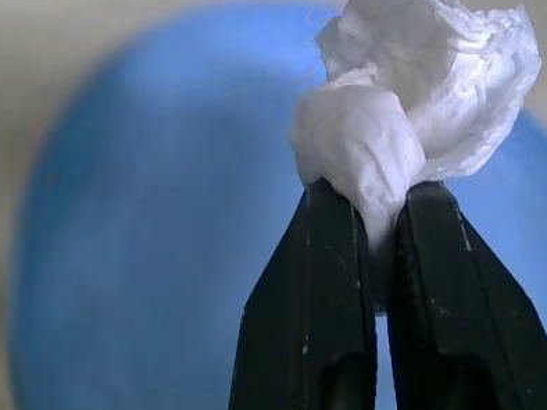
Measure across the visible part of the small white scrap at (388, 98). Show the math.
Real size ≈ 3.6 cm
Edges: (326, 68), (495, 150)
Size in pixels = √((495 − 326)² + (150 − 68)²) = 188 px
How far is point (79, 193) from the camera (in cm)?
14.2
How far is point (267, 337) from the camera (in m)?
0.062
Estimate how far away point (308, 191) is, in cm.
8.0
